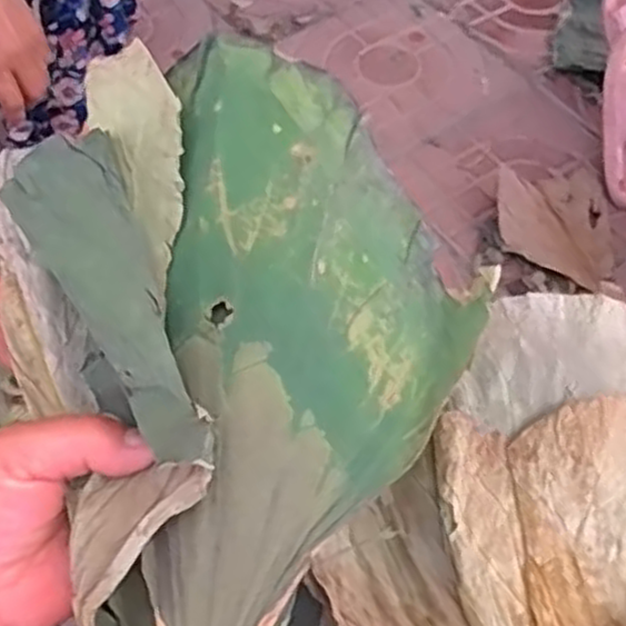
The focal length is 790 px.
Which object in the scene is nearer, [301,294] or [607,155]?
[301,294]

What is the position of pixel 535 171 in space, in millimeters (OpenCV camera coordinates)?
(312, -198, 1111)

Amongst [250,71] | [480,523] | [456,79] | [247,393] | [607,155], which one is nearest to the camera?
[247,393]

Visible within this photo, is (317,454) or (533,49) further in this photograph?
(533,49)

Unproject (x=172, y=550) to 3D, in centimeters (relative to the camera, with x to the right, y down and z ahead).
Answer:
(-5.1, 8.6, 28.7)

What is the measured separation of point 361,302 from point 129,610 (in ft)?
0.531

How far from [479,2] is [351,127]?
1.100 m

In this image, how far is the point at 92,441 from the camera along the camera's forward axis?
29.6 centimetres

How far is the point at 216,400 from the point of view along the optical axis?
0.305m

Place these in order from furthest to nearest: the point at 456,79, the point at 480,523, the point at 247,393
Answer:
1. the point at 456,79
2. the point at 480,523
3. the point at 247,393

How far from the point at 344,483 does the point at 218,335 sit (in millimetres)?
79

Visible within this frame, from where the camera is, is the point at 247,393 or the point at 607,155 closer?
the point at 247,393

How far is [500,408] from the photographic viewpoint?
1.478 ft

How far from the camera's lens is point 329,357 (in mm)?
338

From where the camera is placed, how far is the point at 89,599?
0.267m

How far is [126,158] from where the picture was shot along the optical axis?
0.349m

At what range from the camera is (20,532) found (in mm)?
291

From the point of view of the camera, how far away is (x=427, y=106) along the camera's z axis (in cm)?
118.3

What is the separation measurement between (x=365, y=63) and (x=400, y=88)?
0.077 metres

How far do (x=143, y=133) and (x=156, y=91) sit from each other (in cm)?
2.0

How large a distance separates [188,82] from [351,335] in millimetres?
143

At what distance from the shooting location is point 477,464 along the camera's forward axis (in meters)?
0.433

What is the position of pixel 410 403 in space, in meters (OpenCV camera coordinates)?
(0.043, 0.040, 0.353)
